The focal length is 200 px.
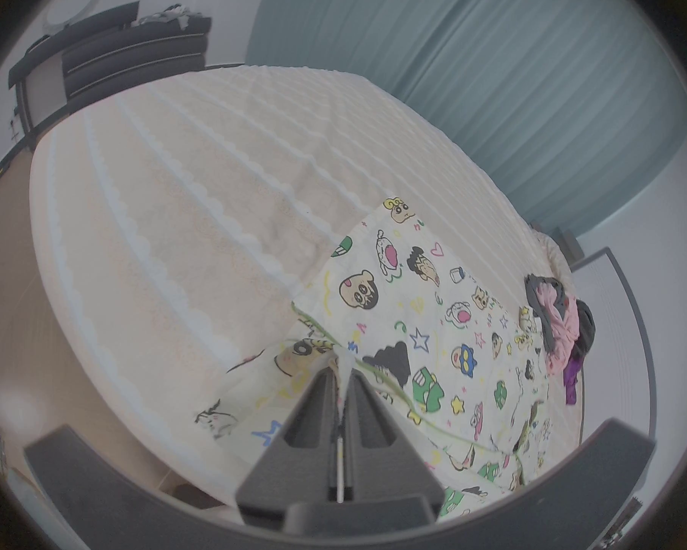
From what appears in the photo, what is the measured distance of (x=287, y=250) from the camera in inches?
7.15

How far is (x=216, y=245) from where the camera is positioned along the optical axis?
0.496 feet

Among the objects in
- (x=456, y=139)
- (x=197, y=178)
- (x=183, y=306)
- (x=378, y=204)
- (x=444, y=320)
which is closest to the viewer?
(x=183, y=306)

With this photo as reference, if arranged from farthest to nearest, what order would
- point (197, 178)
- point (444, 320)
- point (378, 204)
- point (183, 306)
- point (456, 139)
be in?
point (456, 139) > point (378, 204) > point (444, 320) > point (197, 178) > point (183, 306)

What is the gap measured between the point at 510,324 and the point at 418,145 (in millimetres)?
552

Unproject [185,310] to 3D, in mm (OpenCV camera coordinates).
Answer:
(-115, 27, 119)

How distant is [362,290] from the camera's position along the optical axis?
0.638 feet

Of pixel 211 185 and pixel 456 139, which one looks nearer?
pixel 211 185

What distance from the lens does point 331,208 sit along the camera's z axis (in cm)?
23.2

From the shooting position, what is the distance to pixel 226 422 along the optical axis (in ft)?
0.313

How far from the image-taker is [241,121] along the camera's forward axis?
239mm

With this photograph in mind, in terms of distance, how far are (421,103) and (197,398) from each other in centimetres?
163.1

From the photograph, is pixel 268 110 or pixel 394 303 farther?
pixel 268 110

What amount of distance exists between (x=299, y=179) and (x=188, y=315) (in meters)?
0.196

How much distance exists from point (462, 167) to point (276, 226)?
2.745 ft

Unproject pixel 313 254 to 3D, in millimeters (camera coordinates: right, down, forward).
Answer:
(-29, -21, 194)

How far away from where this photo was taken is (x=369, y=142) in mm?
375

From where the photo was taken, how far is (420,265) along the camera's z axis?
257 millimetres

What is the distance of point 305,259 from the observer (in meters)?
0.187

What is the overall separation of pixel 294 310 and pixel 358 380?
92mm

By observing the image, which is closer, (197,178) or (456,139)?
(197,178)

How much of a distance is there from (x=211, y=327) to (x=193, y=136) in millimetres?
257

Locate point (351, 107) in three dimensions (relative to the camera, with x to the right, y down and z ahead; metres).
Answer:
(0.026, -0.474, 0.454)
